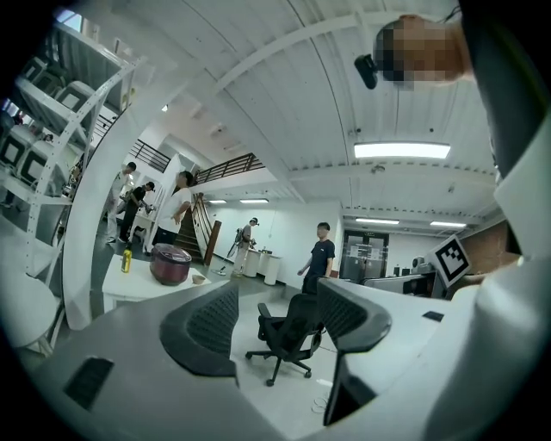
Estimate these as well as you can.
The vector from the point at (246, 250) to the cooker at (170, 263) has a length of 2.64 m.
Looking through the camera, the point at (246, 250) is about 3.21 m away.
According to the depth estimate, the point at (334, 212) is 3.30 m from the camera.
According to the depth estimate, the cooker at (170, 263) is 0.63 m from the camera.
